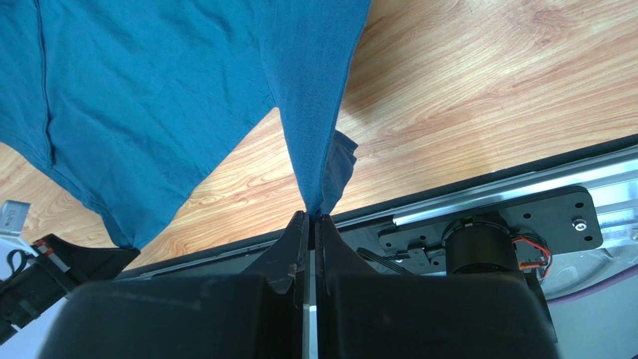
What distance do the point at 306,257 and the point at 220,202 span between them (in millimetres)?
363

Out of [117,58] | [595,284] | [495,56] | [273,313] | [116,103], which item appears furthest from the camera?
[116,103]

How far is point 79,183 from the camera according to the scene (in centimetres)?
50.3

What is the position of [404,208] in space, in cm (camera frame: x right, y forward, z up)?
(9.8, 35.0, -3.2)

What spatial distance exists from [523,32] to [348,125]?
156 millimetres

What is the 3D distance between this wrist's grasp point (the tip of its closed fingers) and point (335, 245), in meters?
0.05

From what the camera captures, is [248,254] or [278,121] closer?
[278,121]

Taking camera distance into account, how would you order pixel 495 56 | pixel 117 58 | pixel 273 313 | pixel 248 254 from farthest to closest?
pixel 248 254 > pixel 117 58 > pixel 495 56 > pixel 273 313

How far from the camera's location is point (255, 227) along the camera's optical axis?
440 mm

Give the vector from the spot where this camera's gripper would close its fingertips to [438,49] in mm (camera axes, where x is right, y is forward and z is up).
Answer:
(100, 107, 121)

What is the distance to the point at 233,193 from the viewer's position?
415mm

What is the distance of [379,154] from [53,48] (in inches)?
15.60

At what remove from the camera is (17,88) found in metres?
0.43

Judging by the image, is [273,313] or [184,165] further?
[184,165]

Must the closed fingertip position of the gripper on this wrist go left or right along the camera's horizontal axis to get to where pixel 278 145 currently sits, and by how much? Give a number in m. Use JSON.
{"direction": "left", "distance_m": 0.039}

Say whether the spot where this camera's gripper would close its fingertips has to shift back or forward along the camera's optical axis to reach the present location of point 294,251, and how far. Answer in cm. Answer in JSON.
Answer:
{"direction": "back", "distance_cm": 5.6}

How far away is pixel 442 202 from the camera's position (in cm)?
33.0

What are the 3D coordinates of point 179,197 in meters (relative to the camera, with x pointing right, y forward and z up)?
(-0.190, 0.450, -0.027)

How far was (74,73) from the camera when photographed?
0.39 metres

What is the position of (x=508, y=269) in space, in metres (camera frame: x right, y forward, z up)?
(0.138, 0.228, -0.065)

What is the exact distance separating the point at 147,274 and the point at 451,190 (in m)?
0.56

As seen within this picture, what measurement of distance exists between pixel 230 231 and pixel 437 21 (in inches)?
14.31

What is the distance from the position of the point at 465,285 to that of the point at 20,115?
0.62 metres

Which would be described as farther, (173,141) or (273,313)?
(173,141)

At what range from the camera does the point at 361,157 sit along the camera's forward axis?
331 mm

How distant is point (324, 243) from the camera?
0.10 m

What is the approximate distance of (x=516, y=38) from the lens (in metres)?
0.24
